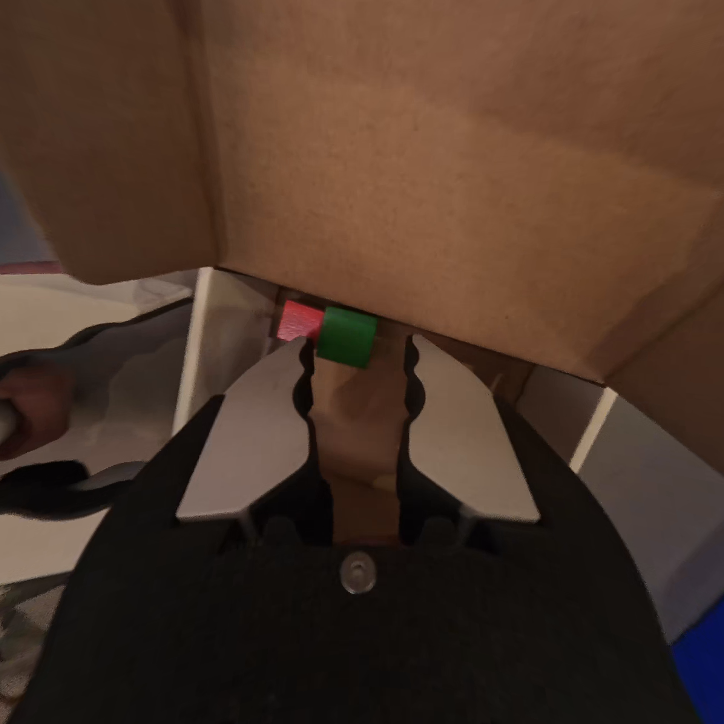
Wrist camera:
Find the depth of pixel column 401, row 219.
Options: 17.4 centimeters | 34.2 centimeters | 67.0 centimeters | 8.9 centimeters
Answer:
8.9 centimeters
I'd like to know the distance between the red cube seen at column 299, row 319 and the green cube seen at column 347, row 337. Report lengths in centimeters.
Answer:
2.5 centimeters
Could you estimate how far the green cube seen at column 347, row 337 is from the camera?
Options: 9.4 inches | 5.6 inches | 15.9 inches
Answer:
5.6 inches
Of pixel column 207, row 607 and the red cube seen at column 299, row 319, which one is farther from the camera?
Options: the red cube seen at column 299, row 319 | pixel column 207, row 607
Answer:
the red cube seen at column 299, row 319
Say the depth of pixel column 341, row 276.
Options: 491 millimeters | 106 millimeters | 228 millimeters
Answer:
106 millimeters
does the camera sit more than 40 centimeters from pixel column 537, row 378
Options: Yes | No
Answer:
No
